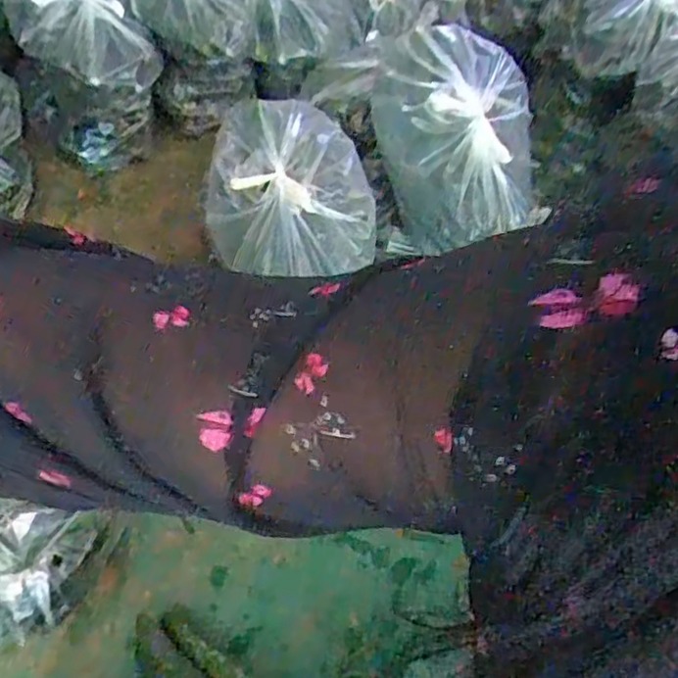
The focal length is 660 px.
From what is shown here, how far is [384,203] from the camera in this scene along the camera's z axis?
3.138 feet

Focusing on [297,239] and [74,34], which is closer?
[297,239]

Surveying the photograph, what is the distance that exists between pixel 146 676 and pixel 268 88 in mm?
970

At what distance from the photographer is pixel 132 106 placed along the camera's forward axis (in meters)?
1.09

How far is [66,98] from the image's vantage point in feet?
3.47

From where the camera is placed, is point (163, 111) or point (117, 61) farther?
point (163, 111)

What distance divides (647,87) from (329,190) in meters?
0.44

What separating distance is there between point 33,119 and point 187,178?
11.32 inches

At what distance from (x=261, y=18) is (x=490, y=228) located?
0.55 m

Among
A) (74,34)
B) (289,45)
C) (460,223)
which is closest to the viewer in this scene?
(460,223)

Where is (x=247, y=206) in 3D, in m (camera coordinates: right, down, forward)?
(-0.124, -0.180, 0.890)

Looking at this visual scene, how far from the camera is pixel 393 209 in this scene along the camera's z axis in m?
0.95

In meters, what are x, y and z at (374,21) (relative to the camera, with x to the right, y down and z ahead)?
(0.073, -0.651, 1.345)

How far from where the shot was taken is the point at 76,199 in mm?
1195

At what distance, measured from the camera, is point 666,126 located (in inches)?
32.08

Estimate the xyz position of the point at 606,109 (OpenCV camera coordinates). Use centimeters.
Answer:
(40.3, -34.6, 98.8)

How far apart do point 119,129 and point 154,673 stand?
848 mm

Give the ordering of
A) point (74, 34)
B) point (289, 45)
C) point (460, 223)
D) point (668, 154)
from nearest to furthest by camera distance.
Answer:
point (668, 154)
point (460, 223)
point (74, 34)
point (289, 45)

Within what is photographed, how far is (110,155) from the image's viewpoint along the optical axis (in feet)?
3.82

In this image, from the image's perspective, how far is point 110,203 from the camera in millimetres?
1228

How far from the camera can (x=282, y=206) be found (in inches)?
32.90

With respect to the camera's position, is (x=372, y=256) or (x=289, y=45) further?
(x=289, y=45)

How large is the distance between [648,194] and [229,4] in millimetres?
742
